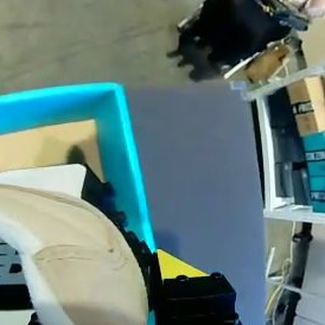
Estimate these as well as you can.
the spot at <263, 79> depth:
154 centimetres.
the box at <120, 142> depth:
26 centimetres.
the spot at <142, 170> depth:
40 centimetres.
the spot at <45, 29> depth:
105 centimetres.
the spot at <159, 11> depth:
135 centimetres.
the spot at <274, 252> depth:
162 centimetres.
